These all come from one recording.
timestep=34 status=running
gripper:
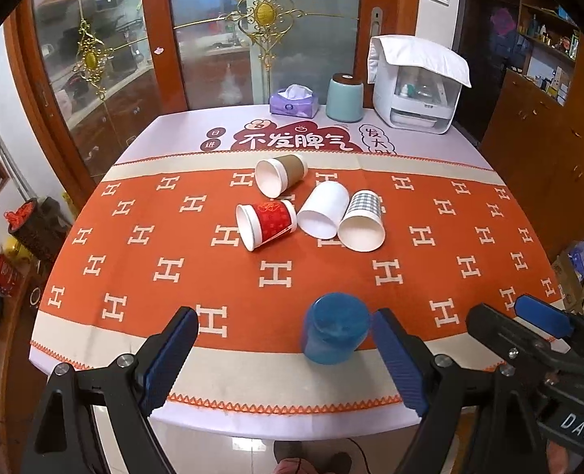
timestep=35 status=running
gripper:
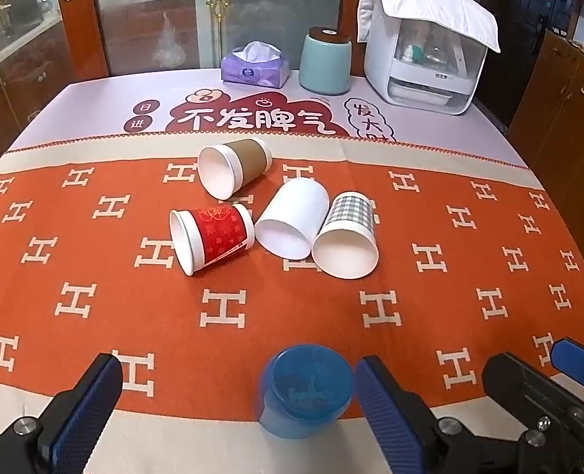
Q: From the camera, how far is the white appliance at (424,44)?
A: About 60.5cm
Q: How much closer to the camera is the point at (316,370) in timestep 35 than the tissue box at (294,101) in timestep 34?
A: 46.0cm
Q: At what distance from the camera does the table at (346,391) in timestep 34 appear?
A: About 26.5cm
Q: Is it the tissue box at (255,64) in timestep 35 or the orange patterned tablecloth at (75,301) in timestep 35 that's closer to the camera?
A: The orange patterned tablecloth
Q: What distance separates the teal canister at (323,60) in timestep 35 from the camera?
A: About 63.3cm
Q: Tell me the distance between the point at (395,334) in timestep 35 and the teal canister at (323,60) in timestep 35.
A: About 55.6cm
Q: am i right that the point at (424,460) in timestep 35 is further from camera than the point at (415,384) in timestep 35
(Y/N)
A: N
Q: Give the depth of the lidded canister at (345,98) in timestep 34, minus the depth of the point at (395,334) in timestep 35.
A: 28.1cm
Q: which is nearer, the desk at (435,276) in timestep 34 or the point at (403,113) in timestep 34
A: The desk at (435,276) in timestep 34
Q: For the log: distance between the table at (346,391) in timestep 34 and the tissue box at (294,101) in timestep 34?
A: About 72.7cm
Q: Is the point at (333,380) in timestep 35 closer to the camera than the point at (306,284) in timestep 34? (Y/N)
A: Y
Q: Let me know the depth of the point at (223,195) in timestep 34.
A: About 47.8cm
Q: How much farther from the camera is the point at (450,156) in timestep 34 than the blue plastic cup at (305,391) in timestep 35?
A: 40.5cm
